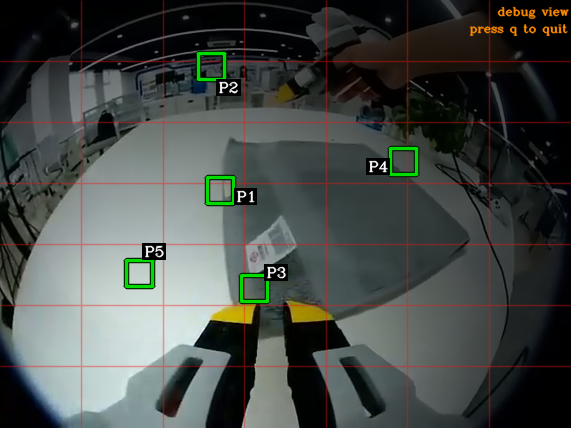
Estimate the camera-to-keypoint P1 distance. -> 24.0 cm
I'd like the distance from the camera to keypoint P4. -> 46.9 cm
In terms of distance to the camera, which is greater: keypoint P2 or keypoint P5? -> Keypoint P2
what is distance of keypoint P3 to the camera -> 14.1 cm
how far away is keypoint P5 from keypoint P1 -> 14.8 cm
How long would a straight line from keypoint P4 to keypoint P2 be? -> 587.6 cm
